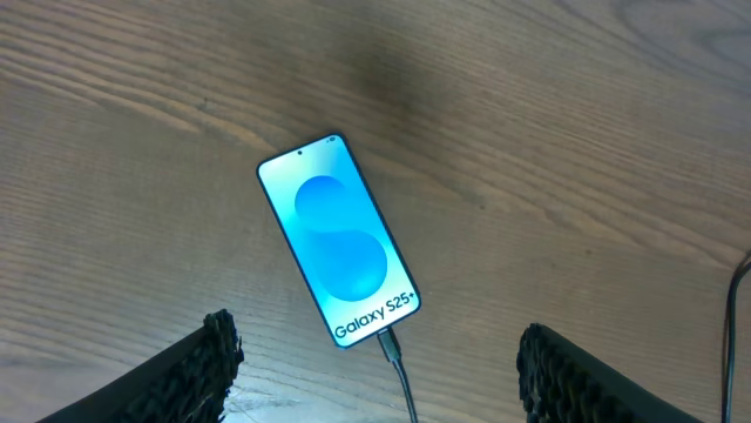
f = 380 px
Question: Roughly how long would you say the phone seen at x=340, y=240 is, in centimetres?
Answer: approx. 15.7 centimetres

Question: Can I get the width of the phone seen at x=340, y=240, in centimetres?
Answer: approx. 7.4 centimetres

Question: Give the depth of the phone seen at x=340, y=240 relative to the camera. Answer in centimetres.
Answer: approx. 30.0 centimetres

